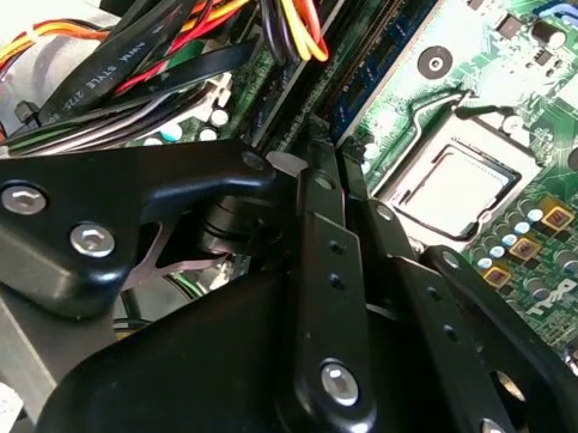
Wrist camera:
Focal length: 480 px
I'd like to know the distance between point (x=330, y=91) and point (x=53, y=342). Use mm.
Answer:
They're about 122mm apart.
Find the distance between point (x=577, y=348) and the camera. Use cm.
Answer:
Somewhere near 24.3cm.
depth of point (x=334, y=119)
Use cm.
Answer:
The camera is 16.1cm from point (x=334, y=119).
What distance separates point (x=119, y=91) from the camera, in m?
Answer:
It's 0.111m away.
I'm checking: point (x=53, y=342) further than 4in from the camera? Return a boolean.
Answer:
false
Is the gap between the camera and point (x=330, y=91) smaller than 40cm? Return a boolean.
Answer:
true
